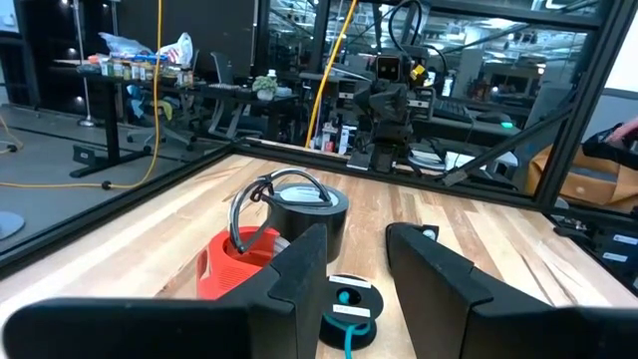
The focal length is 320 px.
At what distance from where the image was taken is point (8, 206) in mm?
1938

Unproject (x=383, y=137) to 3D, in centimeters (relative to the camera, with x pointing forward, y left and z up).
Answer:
(72.5, -13.7, 10.2)

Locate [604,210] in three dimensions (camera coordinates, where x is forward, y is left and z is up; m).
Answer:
(0.733, -0.649, -0.065)

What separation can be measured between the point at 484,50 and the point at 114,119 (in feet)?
12.15

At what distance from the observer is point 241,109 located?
2859 millimetres

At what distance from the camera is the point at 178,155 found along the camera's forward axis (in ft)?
10.69

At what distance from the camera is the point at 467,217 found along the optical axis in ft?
2.05

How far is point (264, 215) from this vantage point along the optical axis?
52.0 centimetres

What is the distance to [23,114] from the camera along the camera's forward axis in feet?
12.57

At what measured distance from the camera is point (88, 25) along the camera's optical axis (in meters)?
3.51

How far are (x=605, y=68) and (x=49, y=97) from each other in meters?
5.16

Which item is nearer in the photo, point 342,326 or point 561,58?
point 342,326

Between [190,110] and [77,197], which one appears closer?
[77,197]

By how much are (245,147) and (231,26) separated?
3044 mm

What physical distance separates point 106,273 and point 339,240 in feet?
0.88

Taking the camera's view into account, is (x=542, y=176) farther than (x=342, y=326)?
Yes

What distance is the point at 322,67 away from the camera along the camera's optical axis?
121.3 centimetres

